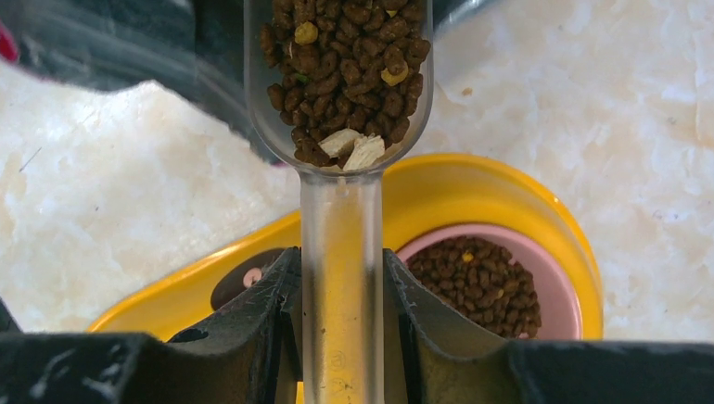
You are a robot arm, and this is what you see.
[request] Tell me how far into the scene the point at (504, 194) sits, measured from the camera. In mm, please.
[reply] 238 millimetres.
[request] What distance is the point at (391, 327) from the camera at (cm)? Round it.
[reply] 10 centimetres.
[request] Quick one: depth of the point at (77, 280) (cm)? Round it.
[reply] 25 centimetres.
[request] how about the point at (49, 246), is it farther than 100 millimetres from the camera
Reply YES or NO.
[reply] YES.
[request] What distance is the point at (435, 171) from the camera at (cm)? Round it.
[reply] 25 centimetres.
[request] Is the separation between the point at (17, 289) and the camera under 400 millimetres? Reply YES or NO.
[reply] YES.
